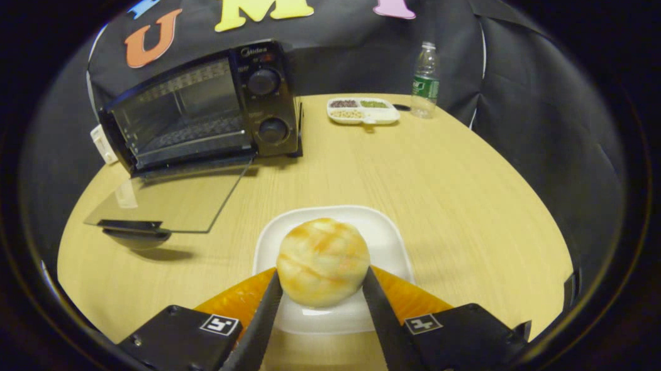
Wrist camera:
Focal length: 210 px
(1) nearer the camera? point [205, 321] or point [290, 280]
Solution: Point [205, 321] is closest.
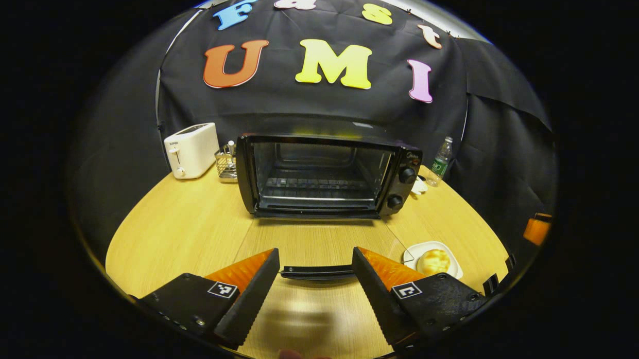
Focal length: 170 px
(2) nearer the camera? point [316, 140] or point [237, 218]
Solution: Point [316, 140] is closest.
